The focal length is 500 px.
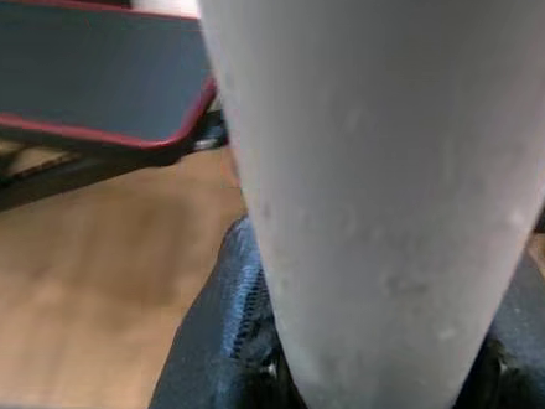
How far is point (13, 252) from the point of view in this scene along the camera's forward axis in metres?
0.998

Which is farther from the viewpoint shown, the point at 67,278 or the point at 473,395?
the point at 67,278

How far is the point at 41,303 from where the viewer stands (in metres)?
0.933

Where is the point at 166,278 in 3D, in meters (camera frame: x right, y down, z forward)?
(-0.191, 0.132, 0.945)

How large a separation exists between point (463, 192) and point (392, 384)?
0.025 meters

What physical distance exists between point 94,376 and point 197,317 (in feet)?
2.844

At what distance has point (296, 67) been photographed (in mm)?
47

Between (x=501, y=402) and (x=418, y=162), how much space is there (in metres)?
0.033

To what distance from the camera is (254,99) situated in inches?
1.97

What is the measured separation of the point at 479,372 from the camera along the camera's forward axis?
2.47 inches

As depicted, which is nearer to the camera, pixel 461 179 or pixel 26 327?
pixel 461 179

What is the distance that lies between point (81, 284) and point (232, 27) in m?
0.981

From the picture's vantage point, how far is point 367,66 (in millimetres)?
44

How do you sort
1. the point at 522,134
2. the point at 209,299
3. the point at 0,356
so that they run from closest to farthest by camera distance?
the point at 522,134, the point at 209,299, the point at 0,356

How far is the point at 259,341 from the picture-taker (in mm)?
63

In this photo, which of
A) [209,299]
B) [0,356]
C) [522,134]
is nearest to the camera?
[522,134]

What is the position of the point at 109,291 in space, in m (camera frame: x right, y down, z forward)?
(-0.291, 0.155, 0.938)

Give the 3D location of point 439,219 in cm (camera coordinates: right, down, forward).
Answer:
(1.7, 0.2, 5.1)

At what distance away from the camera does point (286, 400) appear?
0.208 feet

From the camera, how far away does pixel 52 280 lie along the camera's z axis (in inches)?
37.72

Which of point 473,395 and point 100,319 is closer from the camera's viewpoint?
point 473,395

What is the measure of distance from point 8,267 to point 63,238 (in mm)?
106
